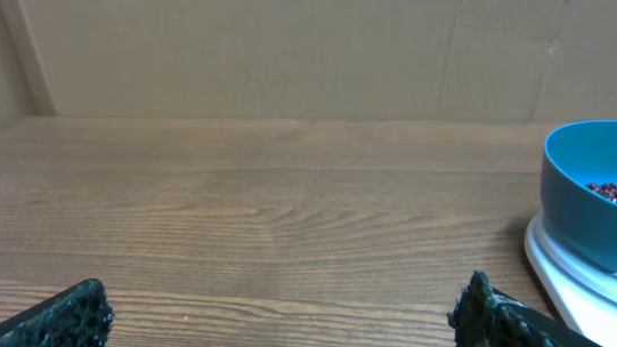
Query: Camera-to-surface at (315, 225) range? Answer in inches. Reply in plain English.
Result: Its depth is about 14.8 inches.
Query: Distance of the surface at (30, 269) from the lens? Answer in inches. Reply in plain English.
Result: Maybe 12.7 inches.
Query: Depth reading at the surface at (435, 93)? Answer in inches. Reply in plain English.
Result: That's 23.1 inches.
